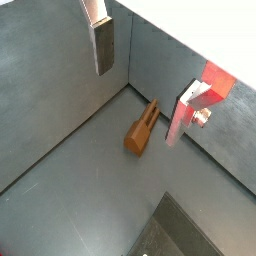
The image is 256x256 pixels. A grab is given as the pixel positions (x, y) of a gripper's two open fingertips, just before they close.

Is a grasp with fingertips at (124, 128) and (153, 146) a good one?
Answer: Yes

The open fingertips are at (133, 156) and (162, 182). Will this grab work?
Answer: No

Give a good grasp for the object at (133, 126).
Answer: [[124, 131], [149, 149]]

